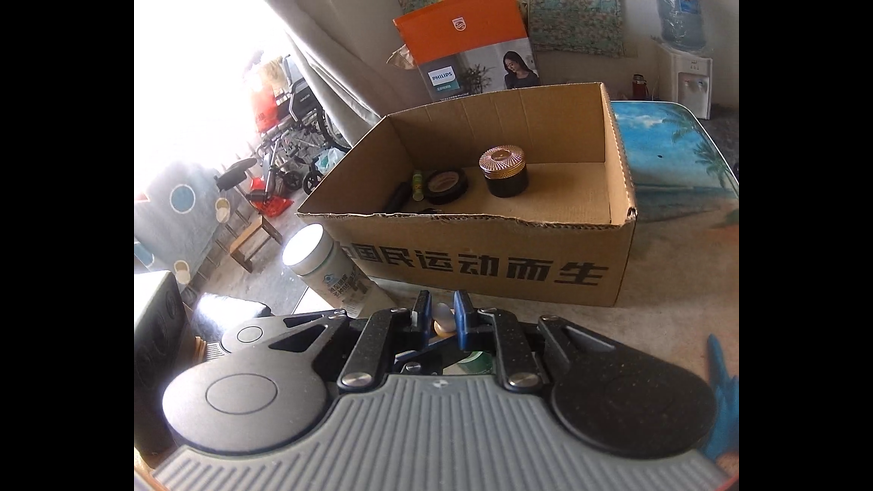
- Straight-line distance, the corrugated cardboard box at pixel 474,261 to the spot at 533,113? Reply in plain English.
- It's about 22.4 cm.
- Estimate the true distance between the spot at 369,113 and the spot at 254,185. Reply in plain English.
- My estimate is 105.5 cm.
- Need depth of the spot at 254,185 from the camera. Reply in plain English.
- That's 169.7 cm.
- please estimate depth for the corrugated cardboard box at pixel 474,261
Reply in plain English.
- Close to 22.6 cm.
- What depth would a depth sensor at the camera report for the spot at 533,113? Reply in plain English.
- It's 33.0 cm away.
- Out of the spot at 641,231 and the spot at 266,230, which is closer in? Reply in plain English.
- The spot at 641,231 is the nearer one.
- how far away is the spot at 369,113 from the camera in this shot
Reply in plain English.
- It's about 136.4 cm away.
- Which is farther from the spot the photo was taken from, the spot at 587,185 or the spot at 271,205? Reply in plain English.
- That's the spot at 271,205.
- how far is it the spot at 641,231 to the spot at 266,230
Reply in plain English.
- 173.0 cm
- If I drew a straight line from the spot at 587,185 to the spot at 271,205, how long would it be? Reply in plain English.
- I'd say 205.9 cm.
